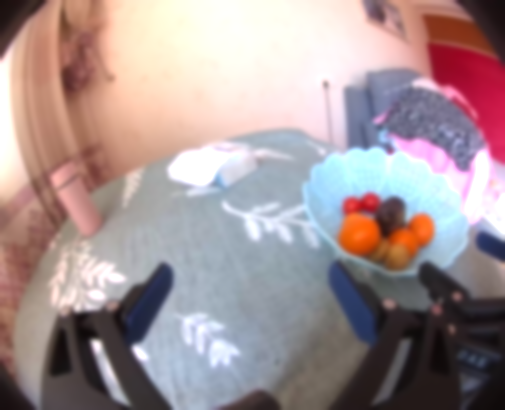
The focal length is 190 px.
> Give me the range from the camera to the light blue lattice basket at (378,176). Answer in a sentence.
It's roughly 24.6 centimeters from the lens.
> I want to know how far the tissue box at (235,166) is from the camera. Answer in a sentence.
The tissue box at (235,166) sits about 35.4 centimeters away.
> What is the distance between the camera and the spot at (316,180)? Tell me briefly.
23.7 centimeters.
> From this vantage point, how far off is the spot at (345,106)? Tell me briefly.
Depth: 124.8 centimeters.
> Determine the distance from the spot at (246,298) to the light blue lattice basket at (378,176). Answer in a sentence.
It's about 25.2 centimeters.
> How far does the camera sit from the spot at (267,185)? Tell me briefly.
Depth: 33.7 centimeters.
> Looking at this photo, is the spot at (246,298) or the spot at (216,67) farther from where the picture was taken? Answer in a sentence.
I think the spot at (216,67).
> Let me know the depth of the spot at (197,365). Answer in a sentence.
It's roughly 12.1 centimeters from the lens.
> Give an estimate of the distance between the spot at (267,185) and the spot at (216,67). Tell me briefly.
Just about 94.3 centimeters.
